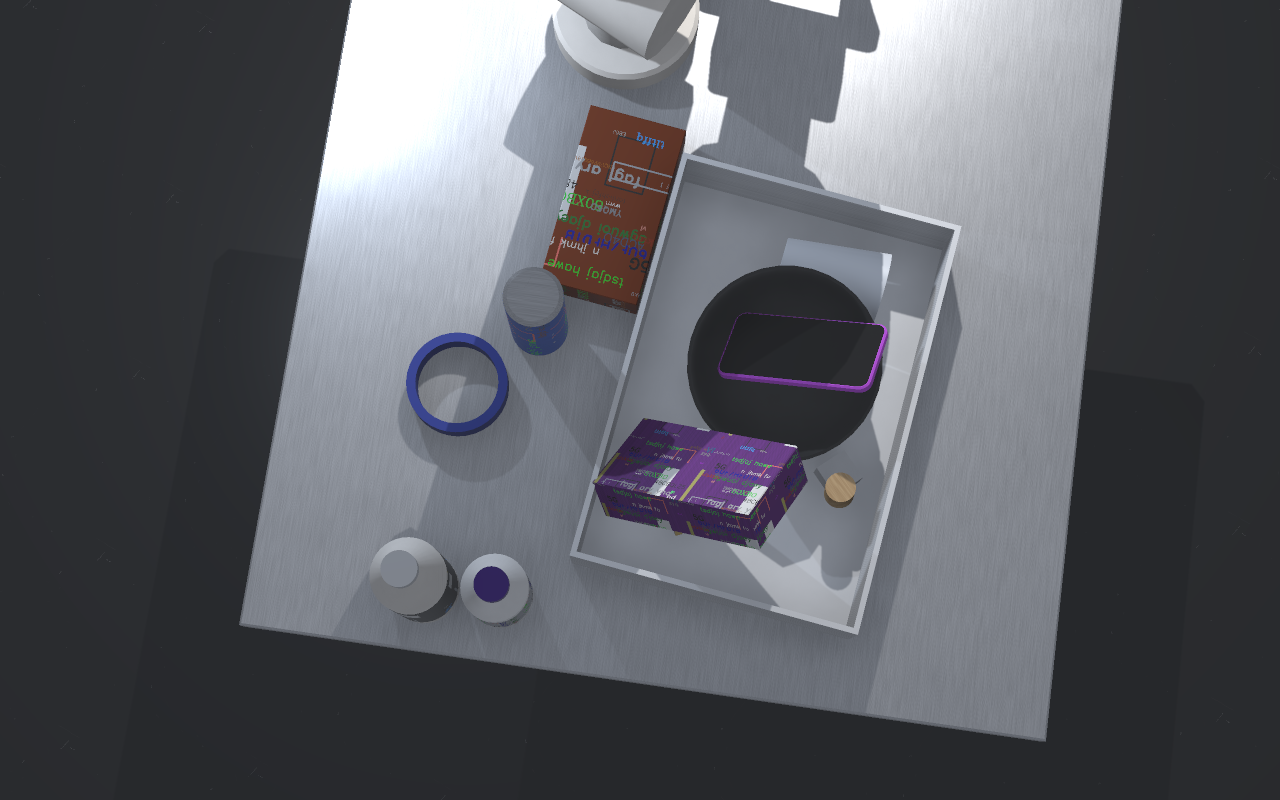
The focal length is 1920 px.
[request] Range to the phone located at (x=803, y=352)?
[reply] 1.70 meters
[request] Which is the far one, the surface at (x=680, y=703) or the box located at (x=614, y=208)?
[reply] the surface at (x=680, y=703)
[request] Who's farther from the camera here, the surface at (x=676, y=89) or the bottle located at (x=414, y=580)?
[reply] the surface at (x=676, y=89)
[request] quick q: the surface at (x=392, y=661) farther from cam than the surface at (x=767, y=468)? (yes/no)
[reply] yes
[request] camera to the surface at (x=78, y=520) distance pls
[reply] 2.56 meters
